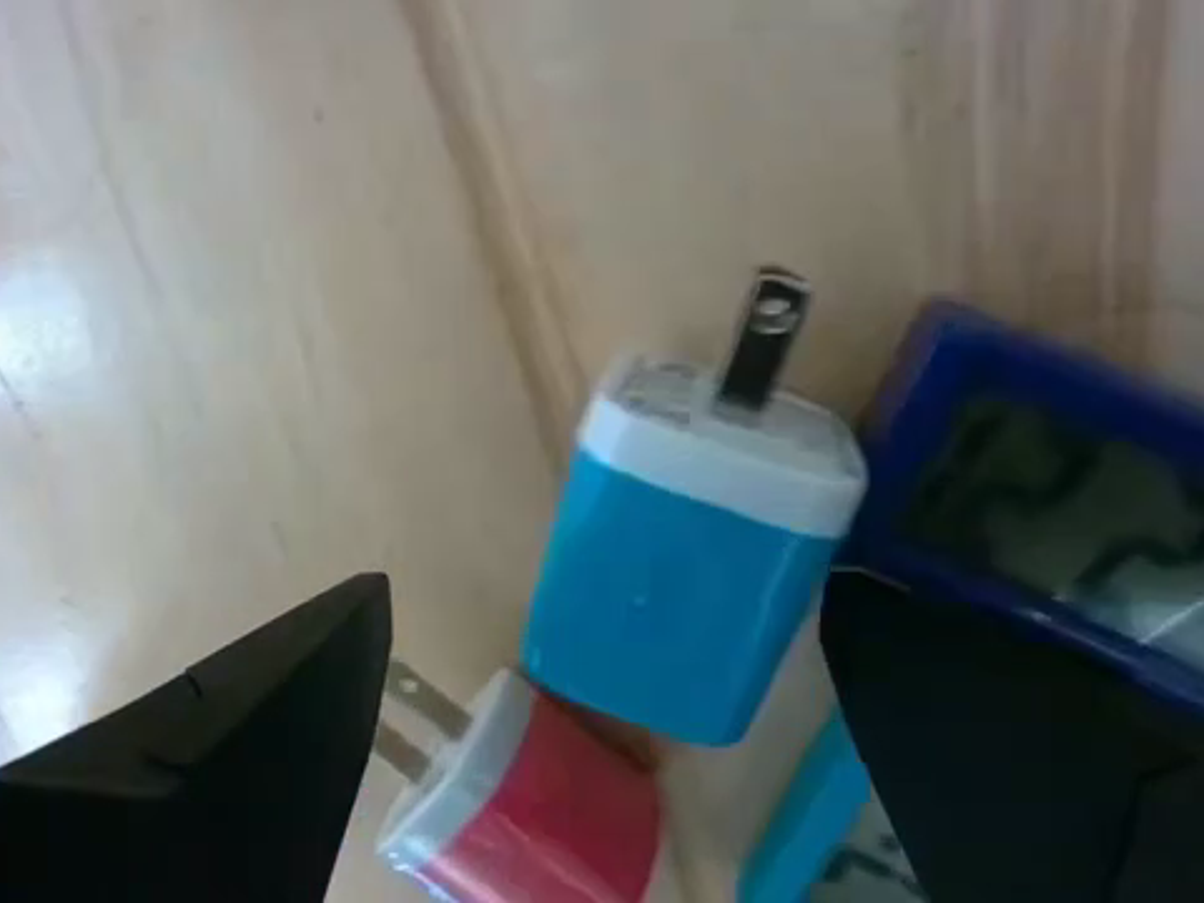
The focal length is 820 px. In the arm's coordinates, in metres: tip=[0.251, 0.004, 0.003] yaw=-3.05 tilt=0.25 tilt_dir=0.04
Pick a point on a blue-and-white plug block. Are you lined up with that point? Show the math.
Blue-and-white plug block: pixel (693, 565)
Spot straight below the gripper: (611, 600)
Error right in the picture ≈ 0.011 m
Error up in the picture ≈ 0.012 m
Picture right, in the arm's axes = (cos(yaw), sin(yaw)) = (cos(-3.05), sin(-3.05)) = (-0.996, -0.091)
Picture up, in the arm's axes = (-sin(yaw), cos(yaw)) = (0.091, -0.996)
Move = error right × picture right + error up × picture up = 0.011 × (-0.996, -0.091) + 0.012 × (0.091, -0.996) = (-0.010, -0.013) m
Goal = tip + move = (0.251, 0.004) + (-0.010, -0.013) = (0.241, -0.009) m
Length of the move = √((-0.010)² + (-0.013)²) = 0.016 m
Lined up (within 0.02 m)? 0.016 < 0.02, so yes
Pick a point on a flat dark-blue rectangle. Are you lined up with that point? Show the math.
Flat dark-blue rectangle: pixel (1084, 512)
Spot straight below the gripper: (611, 600)
Error right in the picture ≈ 0.058 m
Error up in the picture ≈ 0.014 m
Picture right, in the arm's axes = (cos(yaw), sin(yaw)) = (cos(-3.05), sin(-3.05)) = (-0.996, -0.091)
Picture up, in the arm's axes = (-sin(yaw), cos(yaw)) = (0.091, -0.996)
Move = error right × picture right + error up × picture up = 0.058 × (-0.996, -0.091) + 0.014 × (0.091, -0.996) = (-0.056, -0.019) m
Goal = tip + move = (0.251, 0.004) + (-0.056, -0.019) = (0.195, -0.015) m
Length of the move = √((-0.056)² + (-0.019)²) = 0.059 m
Lined up (within 0.02 m)? 0.059 ≥ 0.02, so no
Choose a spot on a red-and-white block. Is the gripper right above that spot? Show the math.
Red-and-white block: pixel (543, 803)
Spot straight below the gripper: (611, 600)
Error right in the picture ≈ -0.008 m
Error up in the picture ≈ -0.033 m
Picture right, in the arm's axes = (cos(yaw), sin(yaw)) = (cos(-3.05), sin(-3.05)) = (-0.996, -0.091)
Picture up, in the arm's axes = (-sin(yaw), cos(yaw)) = (0.091, -0.996)
Move = error right × picture right + error up × picture up = -0.008 × (-0.996, -0.091) + (-0.033) × (0.091, -0.996) = (0.005, 0.034) m
Goal = tip + move = (0.251, 0.004) + (0.005, 0.034) = (0.256, 0.038) m
Length of the move = √(0.005² + 0.034²) = 0.034 m
Lined up (within 0.02 m)? 0.034 ≥ 0.02, so no
